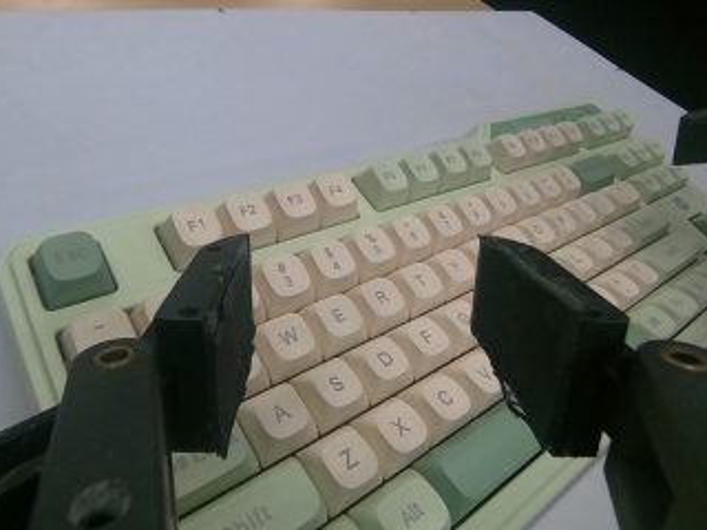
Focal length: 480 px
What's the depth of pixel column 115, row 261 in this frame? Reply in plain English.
From where the picture was taken, pixel column 115, row 261 is about 142 mm away.
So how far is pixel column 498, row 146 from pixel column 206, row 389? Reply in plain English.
Pixel column 498, row 146 and pixel column 206, row 389 sit about 216 mm from each other.
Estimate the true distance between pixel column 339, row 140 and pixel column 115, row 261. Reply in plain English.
Measured point to point, pixel column 339, row 140 and pixel column 115, row 261 are 165 mm apart.
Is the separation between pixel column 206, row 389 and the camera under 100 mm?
yes
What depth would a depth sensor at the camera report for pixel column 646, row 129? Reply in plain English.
The picture puts pixel column 646, row 129 at a depth of 429 mm.
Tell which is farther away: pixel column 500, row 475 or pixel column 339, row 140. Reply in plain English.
Between pixel column 339, row 140 and pixel column 500, row 475, the one that lies farther from the camera is pixel column 339, row 140.
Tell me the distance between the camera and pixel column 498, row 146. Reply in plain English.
Pixel column 498, row 146 lies at roughly 246 mm from the camera.
